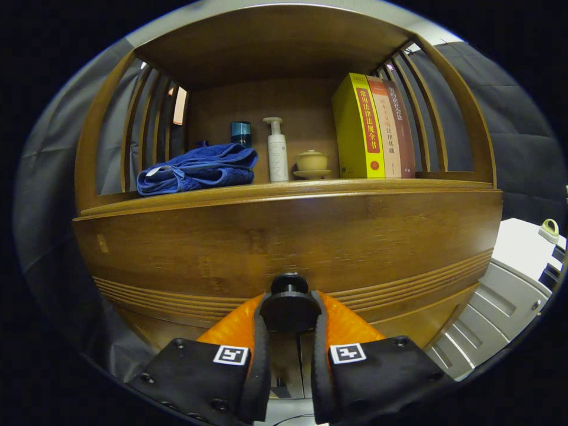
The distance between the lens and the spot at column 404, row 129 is 342mm.
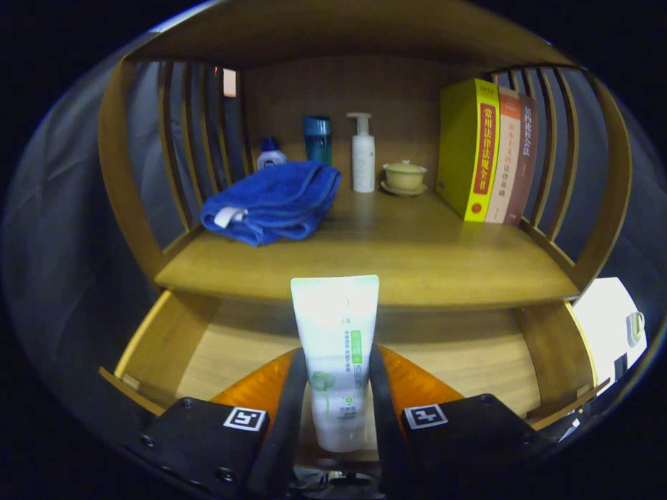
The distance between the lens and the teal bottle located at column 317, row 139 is 485mm.
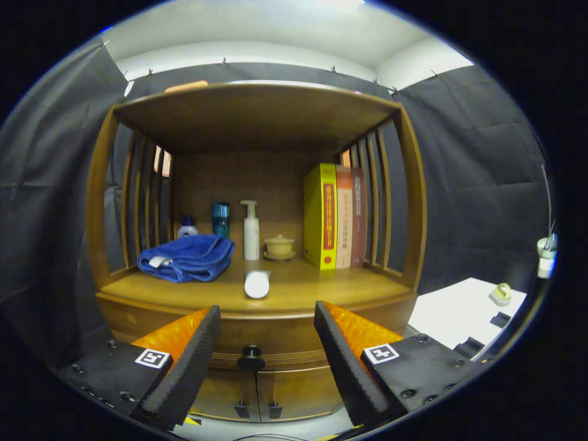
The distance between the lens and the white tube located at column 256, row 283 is 310mm.
